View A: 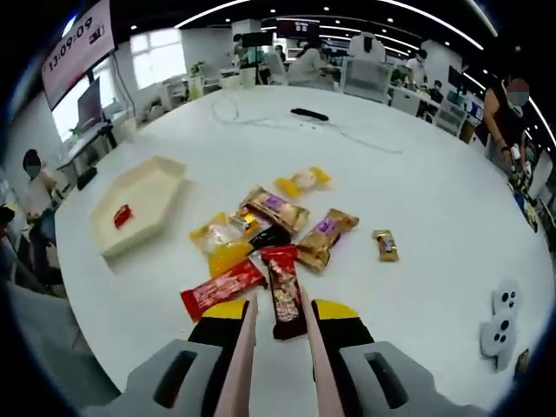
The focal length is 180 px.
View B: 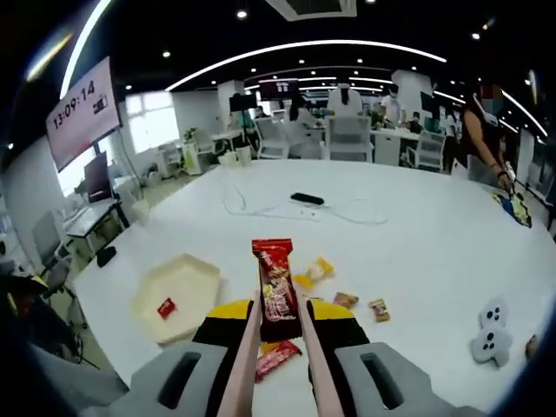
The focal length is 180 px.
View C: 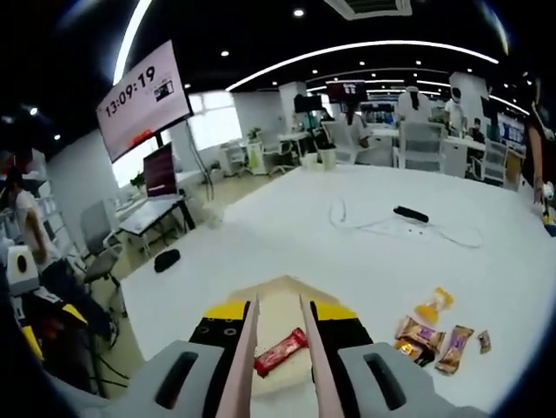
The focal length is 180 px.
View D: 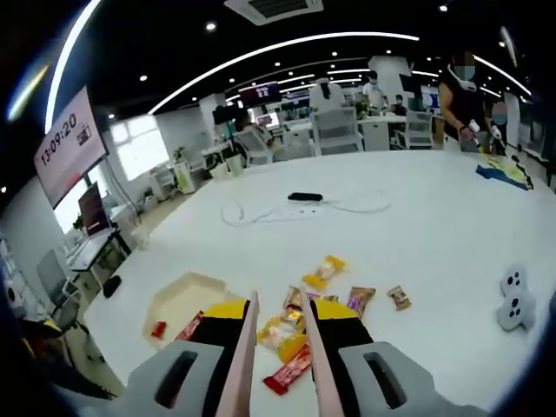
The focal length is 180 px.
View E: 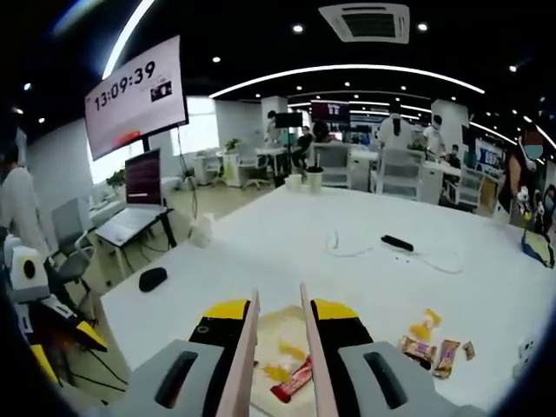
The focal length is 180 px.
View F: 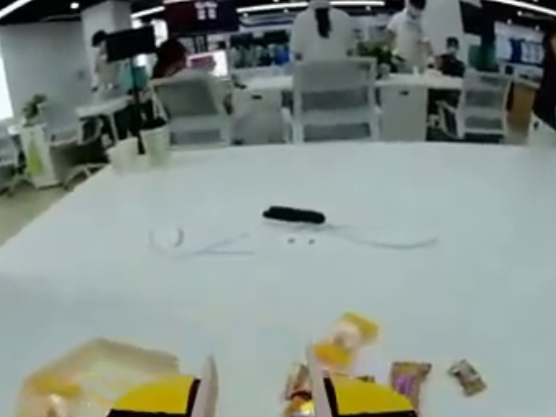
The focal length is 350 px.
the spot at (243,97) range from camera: 260.2 cm
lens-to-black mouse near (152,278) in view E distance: 39.5 cm
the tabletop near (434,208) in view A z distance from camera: 23.7 cm
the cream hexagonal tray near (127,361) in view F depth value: 33.6 cm
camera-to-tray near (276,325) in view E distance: 30.2 cm
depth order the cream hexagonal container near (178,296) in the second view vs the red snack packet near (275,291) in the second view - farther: the cream hexagonal container
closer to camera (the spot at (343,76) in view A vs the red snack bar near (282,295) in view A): the red snack bar near (282,295) in view A
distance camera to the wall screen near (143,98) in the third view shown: 45.3 cm
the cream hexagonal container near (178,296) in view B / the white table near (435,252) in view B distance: 59.0 cm
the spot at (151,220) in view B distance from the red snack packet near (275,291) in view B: 71.1 cm
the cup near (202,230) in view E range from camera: 56.0 cm
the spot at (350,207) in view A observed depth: 24.0 cm
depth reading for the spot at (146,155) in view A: 37.0 cm
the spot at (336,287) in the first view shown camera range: 17.0 cm
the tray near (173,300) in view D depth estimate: 32.7 cm
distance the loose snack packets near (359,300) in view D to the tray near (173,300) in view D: 37.2 cm
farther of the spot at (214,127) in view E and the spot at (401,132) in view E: the spot at (214,127) in view E
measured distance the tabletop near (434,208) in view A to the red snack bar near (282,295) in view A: 29.0 cm
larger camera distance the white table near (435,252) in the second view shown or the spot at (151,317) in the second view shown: the white table near (435,252) in the second view shown
